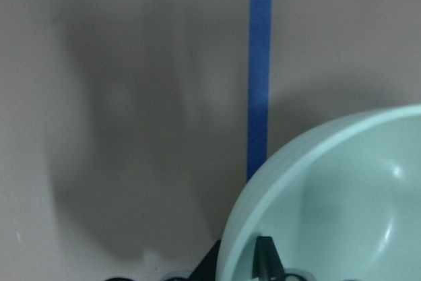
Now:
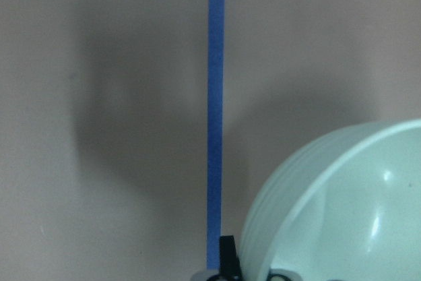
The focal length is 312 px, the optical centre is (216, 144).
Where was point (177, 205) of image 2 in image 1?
[205, 203]
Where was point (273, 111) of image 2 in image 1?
[339, 73]
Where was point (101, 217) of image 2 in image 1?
[101, 220]
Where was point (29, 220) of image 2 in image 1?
[1, 224]
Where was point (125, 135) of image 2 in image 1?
[133, 104]
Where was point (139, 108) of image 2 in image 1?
[152, 66]
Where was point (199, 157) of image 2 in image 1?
[236, 137]
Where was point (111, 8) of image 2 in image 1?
out of view
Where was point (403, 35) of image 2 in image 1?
out of view
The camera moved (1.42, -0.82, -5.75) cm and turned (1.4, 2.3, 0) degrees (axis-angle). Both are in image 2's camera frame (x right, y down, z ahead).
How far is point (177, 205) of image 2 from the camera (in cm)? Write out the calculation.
Same point in image 1: (205, 203)
Lens distortion: small
Corrected for the turn = (205, 203) rotated by (-1.4, -2.3, 0) degrees = (192, 211)
Shift in x = 192 − 177 = 15 px
Pixels from centre = 192 − 216 = -24 px
Depth = (focal length × move right − pixels from centre × move ahead) / shift = (312 × 1.42 − (-24) × (-5.75)) / 15 = (443.04 − 138) / 15 = 305.04 / 15 = 20.3 cm
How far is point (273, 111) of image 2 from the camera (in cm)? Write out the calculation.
Same point in image 1: (339, 73)
Lens distortion: small
Corrected for the turn = (339, 73) rotated by (-1.4, -2.3, 0) degrees = (324, 82)
Shift in x = 324 − 273 = 51 px
Pixels from centre = 324 − 216 = 108 px
Depth = (focal length × move right − pixels from centre × move ahead) / shift = (312 × 1.42 − 108 × (-5.75)) / 51 = (443.04 − (-621)) / 51 = 1064.04 / 51 = 20.9 cm
